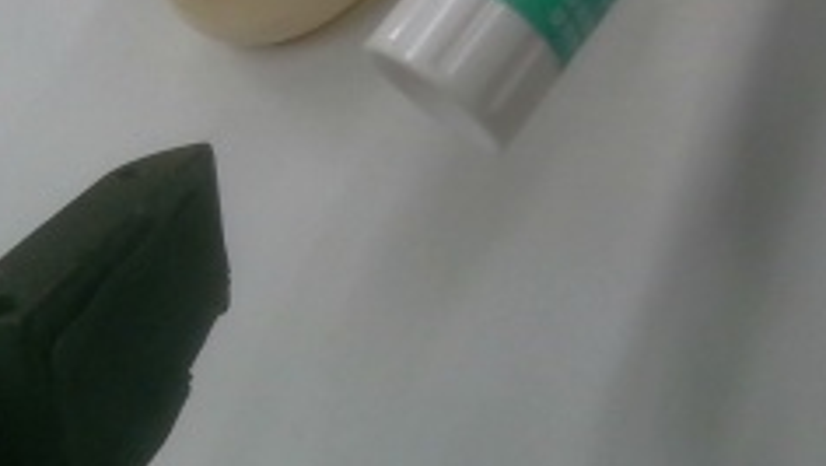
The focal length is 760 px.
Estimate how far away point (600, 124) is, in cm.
18.8
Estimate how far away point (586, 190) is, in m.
0.181
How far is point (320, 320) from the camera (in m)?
0.197
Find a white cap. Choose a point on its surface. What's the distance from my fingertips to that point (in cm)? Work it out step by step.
Where the fingertips would meet: at (537, 180), depth ≈ 11.4 cm
White cap: at (460, 50), depth ≈ 10.0 cm
Ahead = object depth − fingertip depth = 10.0 − 11.4 = -1.4 cm
Right of the fingertips ≈ -1.1 cm
Down from the fingertips ≈ -1.8 cm
Straight-line distance = √(ahead² + right² + down²) = √((-1.4)² + (-1.1)² + (-1.8)²) = 2.5 cm
